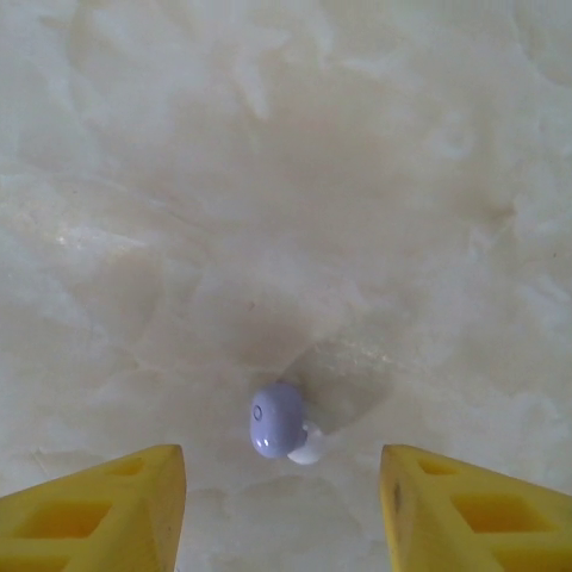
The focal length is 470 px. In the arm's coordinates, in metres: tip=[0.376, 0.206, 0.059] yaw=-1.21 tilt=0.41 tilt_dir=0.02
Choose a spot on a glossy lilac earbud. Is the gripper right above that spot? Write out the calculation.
Glossy lilac earbud: pixel (278, 423)
Where the gripper would land: (262, 408)
Offset right in the image ≈ 0.005 m
Offset up in the image ≈ -0.004 m
Image right, in the arm's axes = (cos(yaw), sin(yaw)) = (cos(-1.21), sin(-1.21)) = (0.353, -0.936)
Image up, in the arm's axes = (-sin(yaw), cos(yaw)) = (0.936, 0.353)
Move = offset right × image right + offset up × image up = 0.005 × (0.353, -0.936) + (-0.004) × (0.936, 0.353) = (-0.002, -0.006) m
New position = tip + move = (0.376, 0.206) + (-0.002, -0.006) = (0.374, 0.200) m
Length of the move = √((-0.002)² + (-0.006)²) = 0.006 m
Lined up (within 0.02 m)? 0.006 < 0.02, so yes
